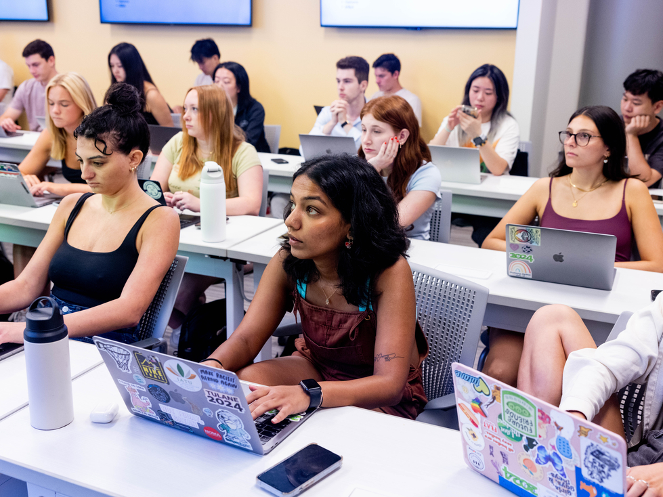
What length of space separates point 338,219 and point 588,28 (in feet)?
14.4

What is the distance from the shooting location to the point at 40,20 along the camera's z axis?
641cm

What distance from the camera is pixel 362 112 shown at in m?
2.55

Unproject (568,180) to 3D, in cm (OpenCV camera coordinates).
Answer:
(92, -26, 238)

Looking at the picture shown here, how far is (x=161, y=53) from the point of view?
6030 mm

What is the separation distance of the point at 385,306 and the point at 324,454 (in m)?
0.46

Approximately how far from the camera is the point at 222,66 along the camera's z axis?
468 cm

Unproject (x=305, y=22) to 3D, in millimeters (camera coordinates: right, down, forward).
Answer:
(-233, -1991, 5423)

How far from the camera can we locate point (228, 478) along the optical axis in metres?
0.97

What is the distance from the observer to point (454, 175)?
10.7 feet

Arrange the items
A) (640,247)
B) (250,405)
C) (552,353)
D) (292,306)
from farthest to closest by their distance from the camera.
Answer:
1. (640,247)
2. (292,306)
3. (552,353)
4. (250,405)

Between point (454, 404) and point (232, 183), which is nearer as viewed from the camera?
point (454, 404)

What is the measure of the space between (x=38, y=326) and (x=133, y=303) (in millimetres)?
604

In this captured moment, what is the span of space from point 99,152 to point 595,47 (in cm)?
442

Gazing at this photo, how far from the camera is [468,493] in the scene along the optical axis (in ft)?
3.09

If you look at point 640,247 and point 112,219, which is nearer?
point 112,219

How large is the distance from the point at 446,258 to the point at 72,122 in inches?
69.6

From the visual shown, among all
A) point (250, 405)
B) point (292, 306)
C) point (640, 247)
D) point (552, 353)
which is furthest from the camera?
point (640, 247)

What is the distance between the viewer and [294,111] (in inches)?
225

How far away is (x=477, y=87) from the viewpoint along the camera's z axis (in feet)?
12.4

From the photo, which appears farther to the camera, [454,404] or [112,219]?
[112,219]

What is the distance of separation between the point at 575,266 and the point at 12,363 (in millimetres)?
1520

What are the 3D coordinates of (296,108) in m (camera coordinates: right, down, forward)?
(-0.33, -1.30, 5.70)
